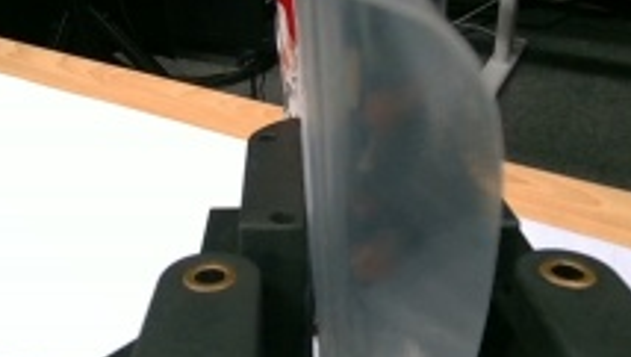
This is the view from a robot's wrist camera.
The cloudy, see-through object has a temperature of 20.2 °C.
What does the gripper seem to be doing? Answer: Gripping a cloudy, see-through item
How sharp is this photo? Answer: Rather soft and blurry
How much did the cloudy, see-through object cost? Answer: Can't tell from the photo
Range to the spot located at 370,140 (mm)? Digits only. Answer: 66
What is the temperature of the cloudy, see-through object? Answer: The cloudy, see-through object is at 20.2 °C.
I need to know which is nearer the camera, pixel 614,137 or pixel 546,308. Answer: pixel 546,308
